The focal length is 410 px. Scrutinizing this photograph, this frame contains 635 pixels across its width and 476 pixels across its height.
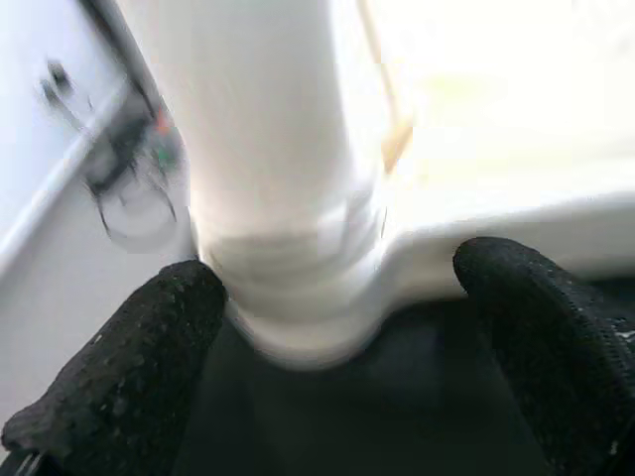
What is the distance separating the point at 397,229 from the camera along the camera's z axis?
91 millimetres

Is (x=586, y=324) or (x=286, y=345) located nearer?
(x=586, y=324)

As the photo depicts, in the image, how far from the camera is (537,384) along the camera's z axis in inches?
2.85

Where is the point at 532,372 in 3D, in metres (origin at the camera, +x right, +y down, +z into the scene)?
(0.039, 0.025, 0.073)

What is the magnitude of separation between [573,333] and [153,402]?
2.65 inches

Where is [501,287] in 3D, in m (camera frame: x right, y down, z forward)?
(0.037, 0.010, 0.081)

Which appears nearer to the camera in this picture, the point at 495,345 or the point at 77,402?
the point at 77,402

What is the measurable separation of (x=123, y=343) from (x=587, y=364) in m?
0.070

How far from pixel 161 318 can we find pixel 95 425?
2.1 cm

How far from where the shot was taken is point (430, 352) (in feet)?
0.351

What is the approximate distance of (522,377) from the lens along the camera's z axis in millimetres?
78

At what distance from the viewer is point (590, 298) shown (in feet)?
0.214

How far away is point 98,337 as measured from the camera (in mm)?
66

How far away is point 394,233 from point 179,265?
0.157 ft

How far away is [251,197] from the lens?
7.8 centimetres

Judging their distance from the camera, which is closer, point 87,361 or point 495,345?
point 87,361

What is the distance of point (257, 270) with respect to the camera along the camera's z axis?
86mm

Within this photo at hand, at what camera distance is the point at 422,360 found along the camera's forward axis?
4.22 inches

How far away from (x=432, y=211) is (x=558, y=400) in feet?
0.157

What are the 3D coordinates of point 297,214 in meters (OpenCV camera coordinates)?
(-0.004, -0.004, 0.080)
